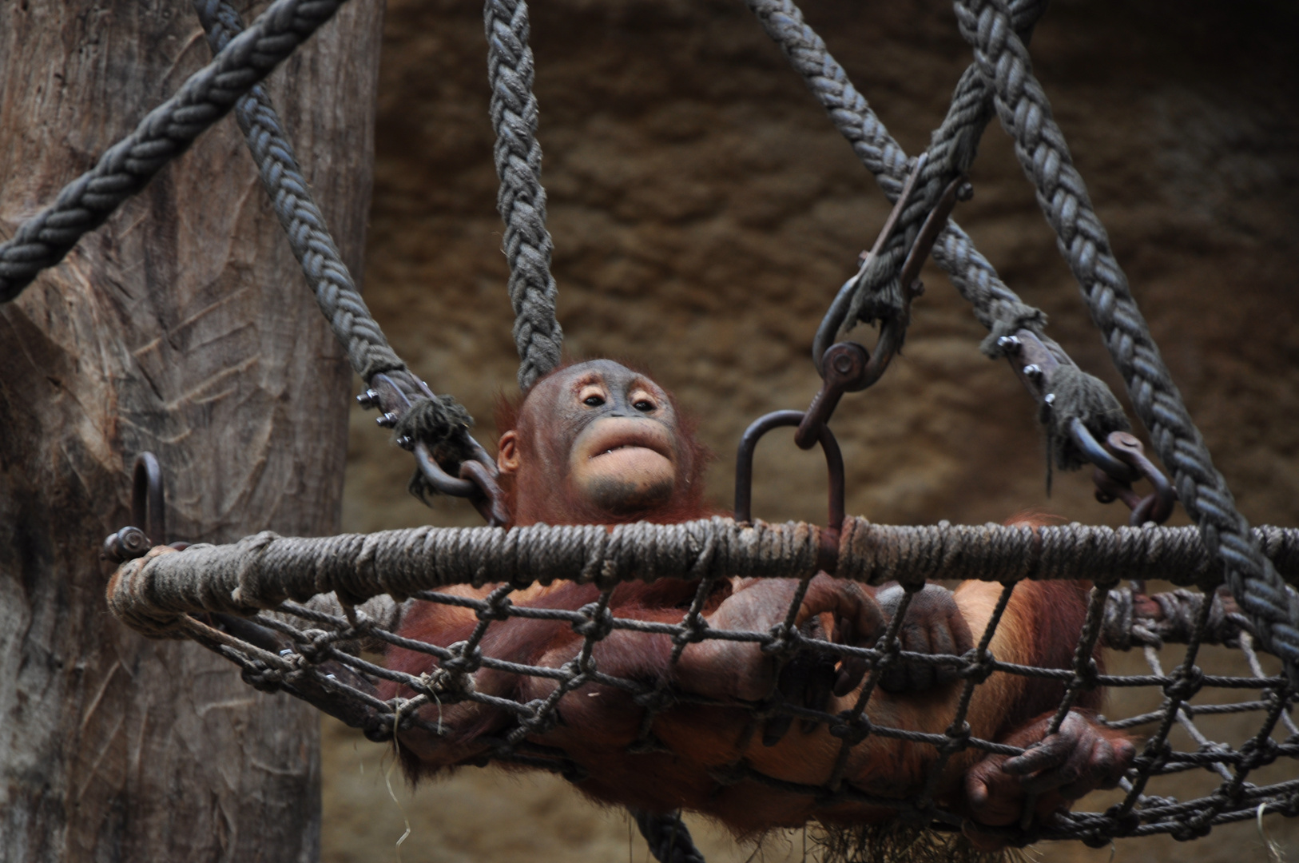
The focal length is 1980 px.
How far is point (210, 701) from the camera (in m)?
2.003
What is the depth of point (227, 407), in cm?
206.5
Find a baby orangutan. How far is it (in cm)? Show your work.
Position in the image: (724, 745)
Edge pixels: (417, 605), (1118, 776)
Size in pixels = √((1118 - 417)² + (776 - 605)²) = 722 px
True size ≈ 60.0 cm
Depth = focal length × true size / size in pixels = 1980 × 60.0 / 722 = 164.5 cm
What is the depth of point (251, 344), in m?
2.097
